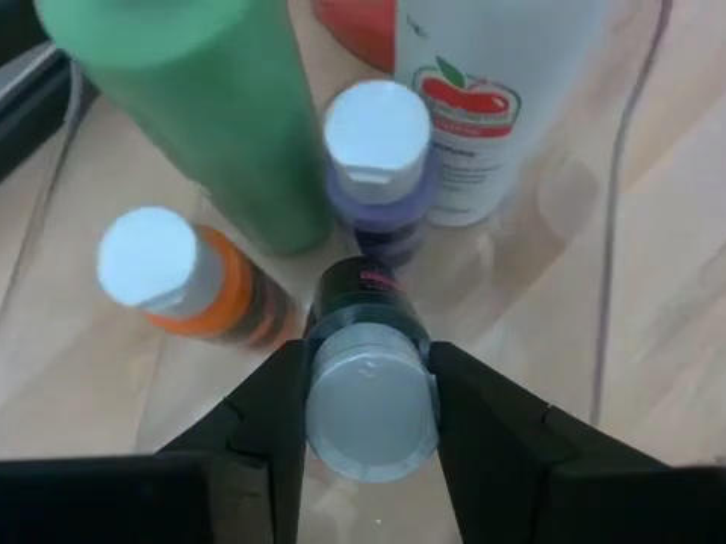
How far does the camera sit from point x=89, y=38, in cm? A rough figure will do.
9 centimeters

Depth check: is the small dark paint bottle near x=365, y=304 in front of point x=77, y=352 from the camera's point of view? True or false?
true

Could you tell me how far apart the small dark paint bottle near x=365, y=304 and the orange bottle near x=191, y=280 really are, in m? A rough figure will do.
0.05 meters

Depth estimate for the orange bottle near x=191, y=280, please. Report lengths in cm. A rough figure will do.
12 centimeters

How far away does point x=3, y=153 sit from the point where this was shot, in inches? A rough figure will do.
9 inches

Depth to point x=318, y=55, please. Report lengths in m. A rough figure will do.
0.25 meters

